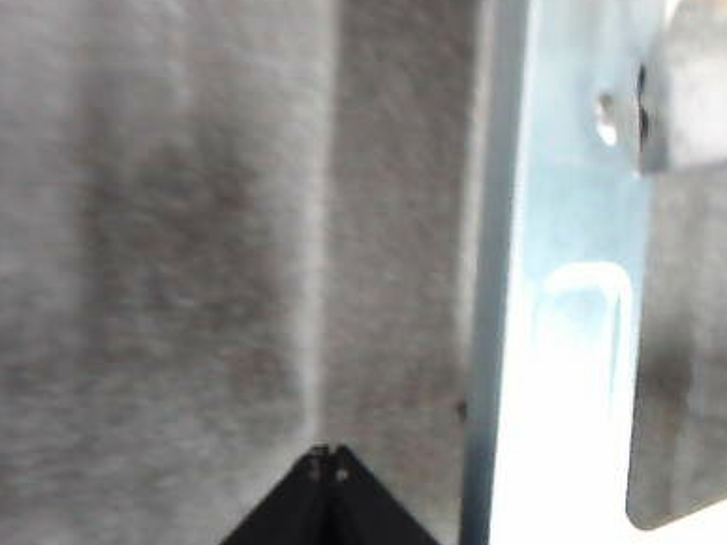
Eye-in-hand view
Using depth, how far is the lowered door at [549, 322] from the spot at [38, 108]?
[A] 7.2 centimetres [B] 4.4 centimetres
[A]
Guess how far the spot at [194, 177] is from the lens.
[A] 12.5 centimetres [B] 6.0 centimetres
[A]
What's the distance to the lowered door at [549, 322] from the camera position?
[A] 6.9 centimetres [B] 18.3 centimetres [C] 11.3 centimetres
[C]
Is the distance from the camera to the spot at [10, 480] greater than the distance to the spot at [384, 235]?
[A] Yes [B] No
[B]
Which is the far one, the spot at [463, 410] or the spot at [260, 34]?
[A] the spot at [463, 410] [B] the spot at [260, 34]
[A]
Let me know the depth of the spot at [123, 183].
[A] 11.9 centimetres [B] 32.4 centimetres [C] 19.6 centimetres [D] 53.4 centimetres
[A]
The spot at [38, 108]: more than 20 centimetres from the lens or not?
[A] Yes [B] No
[B]
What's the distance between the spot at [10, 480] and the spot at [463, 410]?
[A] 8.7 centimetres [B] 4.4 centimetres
[A]
